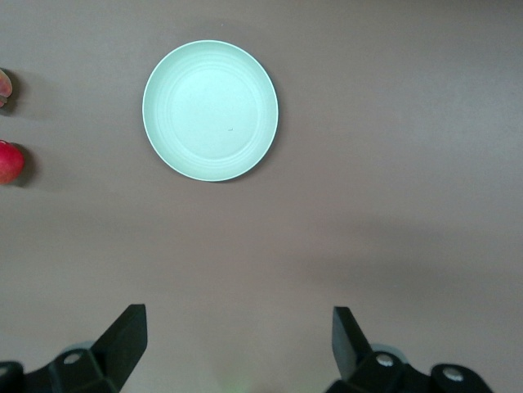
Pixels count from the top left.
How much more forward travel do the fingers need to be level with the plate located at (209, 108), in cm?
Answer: 40.3 cm along the approach axis.
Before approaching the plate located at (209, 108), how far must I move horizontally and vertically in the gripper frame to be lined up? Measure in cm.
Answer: Shift 7.8 cm left and 16.8 cm up.
